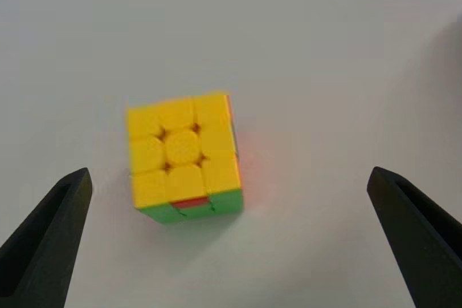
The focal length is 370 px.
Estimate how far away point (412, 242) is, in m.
0.095
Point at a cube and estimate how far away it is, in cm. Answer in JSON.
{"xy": [182, 144], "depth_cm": 19.9}
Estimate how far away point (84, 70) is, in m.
0.283
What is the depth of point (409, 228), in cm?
9.7
